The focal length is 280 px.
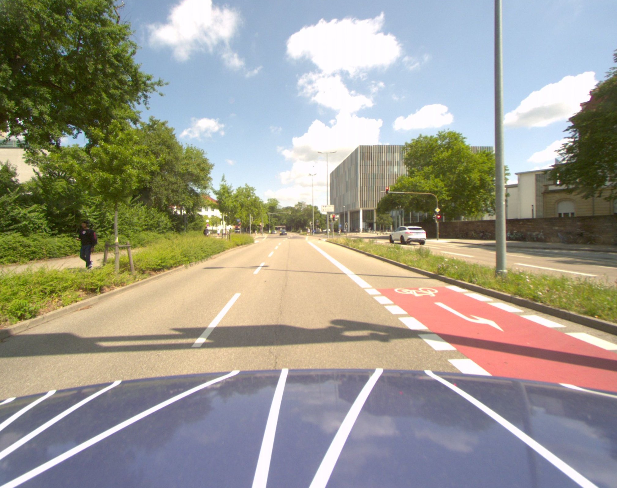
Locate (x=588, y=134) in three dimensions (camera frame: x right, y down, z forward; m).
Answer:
(19.70, -7.78, 21.25)

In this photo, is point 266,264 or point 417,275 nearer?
point 417,275

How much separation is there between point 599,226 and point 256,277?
93.0ft

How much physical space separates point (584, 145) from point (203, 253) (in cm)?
2903

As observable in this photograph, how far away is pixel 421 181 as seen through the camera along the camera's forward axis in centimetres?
3839

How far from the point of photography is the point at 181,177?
28.8 metres

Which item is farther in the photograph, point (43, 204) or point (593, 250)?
point (593, 250)

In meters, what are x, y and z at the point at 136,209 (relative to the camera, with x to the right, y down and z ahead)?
(-14.52, -2.84, 22.05)

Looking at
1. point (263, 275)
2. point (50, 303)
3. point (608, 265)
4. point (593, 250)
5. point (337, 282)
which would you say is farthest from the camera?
point (593, 250)

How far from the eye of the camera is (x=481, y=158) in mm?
41451

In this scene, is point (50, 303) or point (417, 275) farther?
point (417, 275)

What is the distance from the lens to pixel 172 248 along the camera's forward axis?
38.2ft

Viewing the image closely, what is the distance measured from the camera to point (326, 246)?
23074 mm

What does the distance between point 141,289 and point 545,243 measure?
106 feet

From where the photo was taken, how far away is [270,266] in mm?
12088

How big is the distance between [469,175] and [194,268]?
122 ft

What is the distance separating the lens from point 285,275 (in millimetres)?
9939

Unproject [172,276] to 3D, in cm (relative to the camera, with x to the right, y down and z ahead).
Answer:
(-492, 116, 960)

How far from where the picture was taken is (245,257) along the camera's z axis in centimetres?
1579

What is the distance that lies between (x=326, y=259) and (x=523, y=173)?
221ft

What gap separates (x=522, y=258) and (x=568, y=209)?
32300 mm

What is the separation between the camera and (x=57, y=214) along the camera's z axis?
39.4 feet

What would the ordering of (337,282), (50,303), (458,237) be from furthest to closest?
(458,237), (337,282), (50,303)
